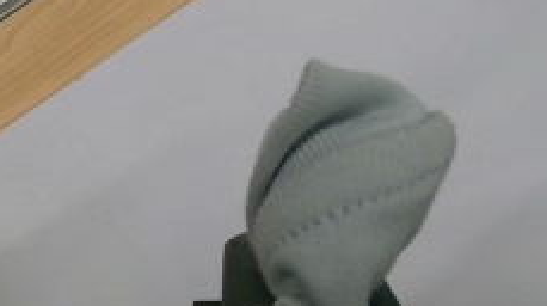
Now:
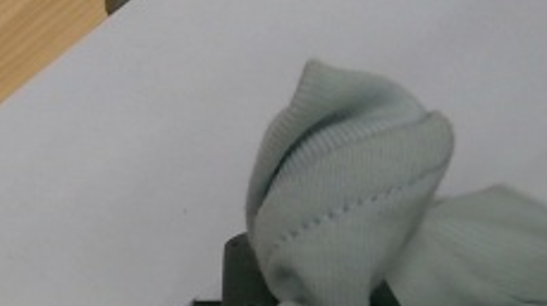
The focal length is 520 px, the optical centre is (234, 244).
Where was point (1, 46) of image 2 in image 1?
[93, 12]
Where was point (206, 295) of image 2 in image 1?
hidden
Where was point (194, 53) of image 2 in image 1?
[288, 35]
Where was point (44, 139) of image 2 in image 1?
[134, 106]
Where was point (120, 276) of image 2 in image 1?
[202, 246]
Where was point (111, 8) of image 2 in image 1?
out of view
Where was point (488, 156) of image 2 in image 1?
out of view
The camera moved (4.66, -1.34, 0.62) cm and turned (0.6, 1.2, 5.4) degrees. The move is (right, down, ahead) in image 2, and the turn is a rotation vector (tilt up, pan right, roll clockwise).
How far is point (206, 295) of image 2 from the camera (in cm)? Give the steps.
Same point in image 1: hidden, so can't triangulate
Estimated depth ~ 33.3 cm
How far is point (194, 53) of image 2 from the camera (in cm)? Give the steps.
Same point in image 1: (288, 35)
Lens distortion: small
Corrected for the turn = (288, 35) rotated by (-0.6, -1.2, -5.4) degrees = (257, 38)
Disparity in x = 257 - 194 = 63 px
Pixels from centre = 257 - 234 = 23 px
Depth = (focal length * move right - pixels from centre * move ahead) / disparity = (520 * 4.66 - 23 * 0.62) / 63 = (2423.2 - 14.26) / 63 = 2408.94 / 63 = 38.2 cm
